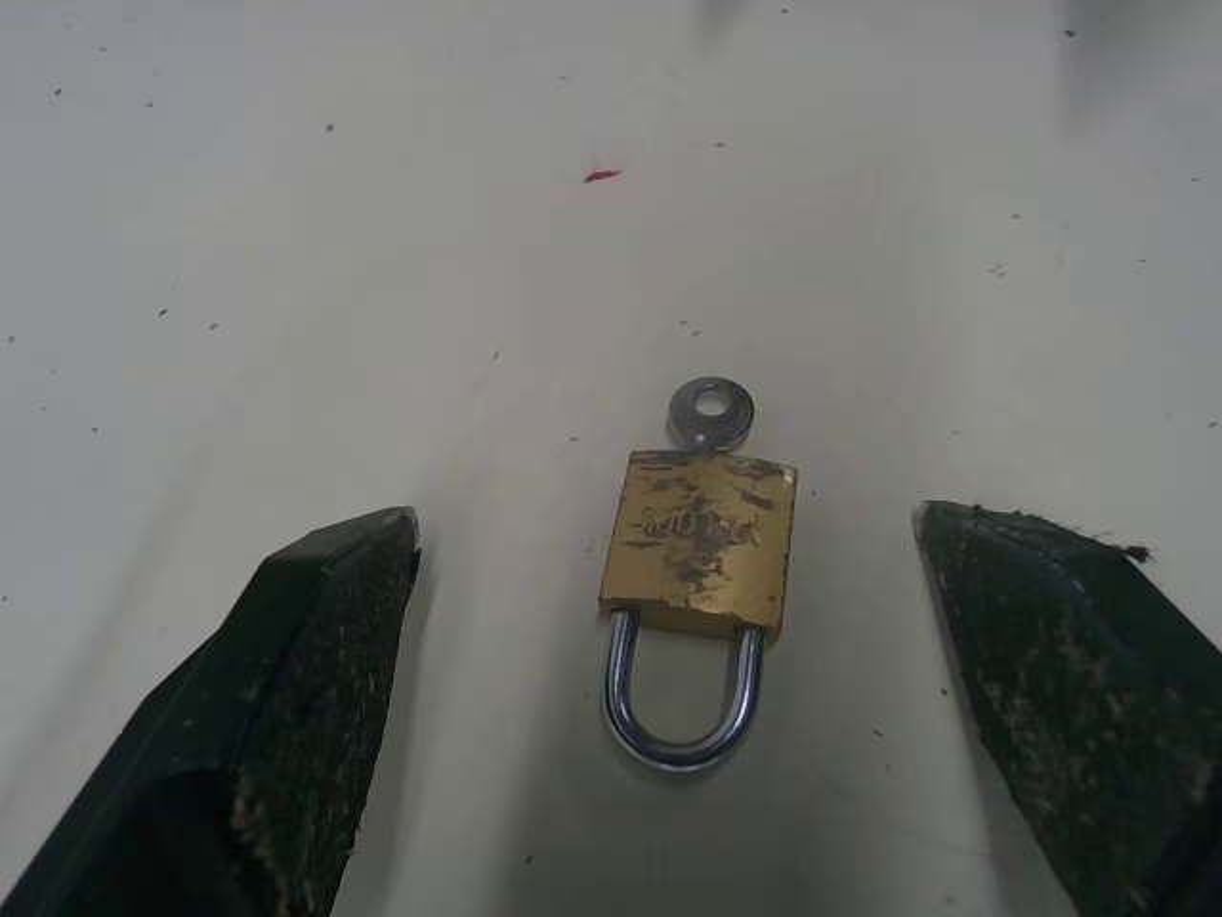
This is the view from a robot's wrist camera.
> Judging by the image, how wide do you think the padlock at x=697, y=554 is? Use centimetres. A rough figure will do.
2 cm
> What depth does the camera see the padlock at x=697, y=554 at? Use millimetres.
95 mm
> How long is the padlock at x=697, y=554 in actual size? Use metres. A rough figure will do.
0.06 m
